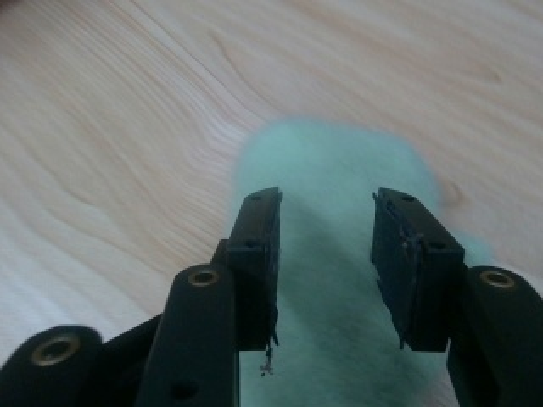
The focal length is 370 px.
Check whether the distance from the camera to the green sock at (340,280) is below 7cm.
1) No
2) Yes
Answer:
1)
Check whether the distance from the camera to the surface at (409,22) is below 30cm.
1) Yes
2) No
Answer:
1)
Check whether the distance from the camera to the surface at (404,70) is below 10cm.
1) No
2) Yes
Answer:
1)
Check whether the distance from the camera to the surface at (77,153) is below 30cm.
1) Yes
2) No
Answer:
1)
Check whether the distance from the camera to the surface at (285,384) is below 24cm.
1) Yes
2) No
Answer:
1)
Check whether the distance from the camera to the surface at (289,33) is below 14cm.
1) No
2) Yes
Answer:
1)
